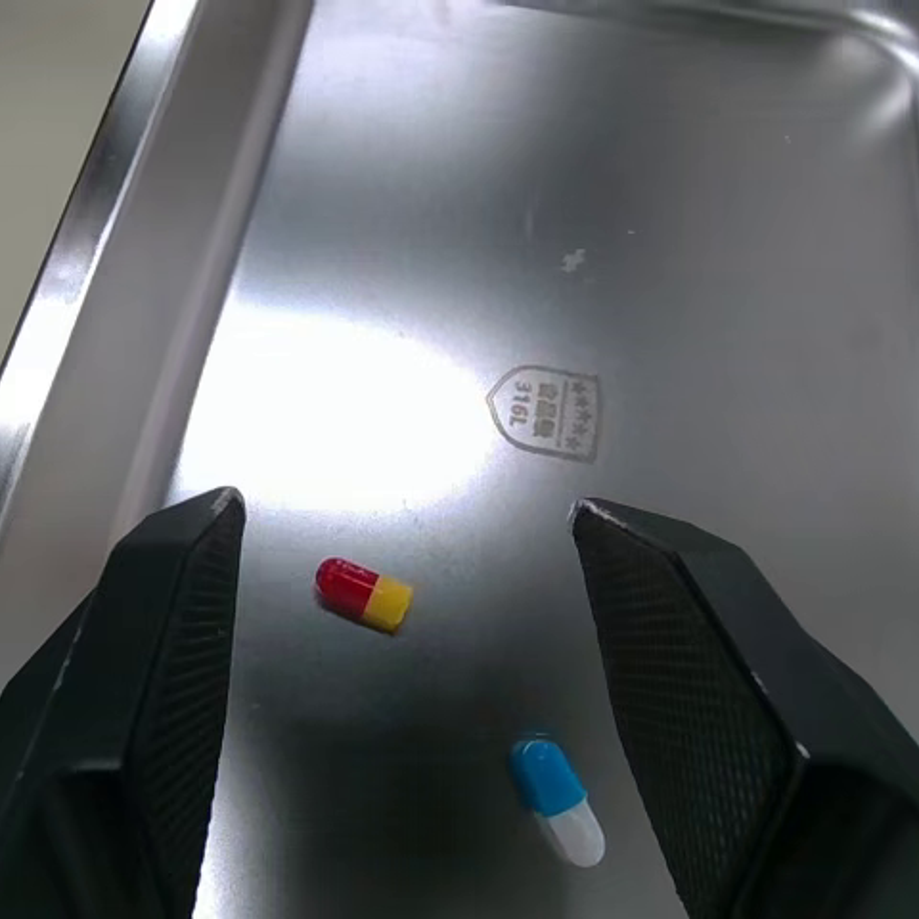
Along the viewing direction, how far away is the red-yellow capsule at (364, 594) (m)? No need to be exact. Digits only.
0.14
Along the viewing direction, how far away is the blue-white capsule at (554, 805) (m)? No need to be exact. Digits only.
0.13
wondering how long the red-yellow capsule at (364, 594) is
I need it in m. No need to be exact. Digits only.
0.02
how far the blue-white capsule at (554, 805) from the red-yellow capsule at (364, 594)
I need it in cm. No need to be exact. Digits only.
5
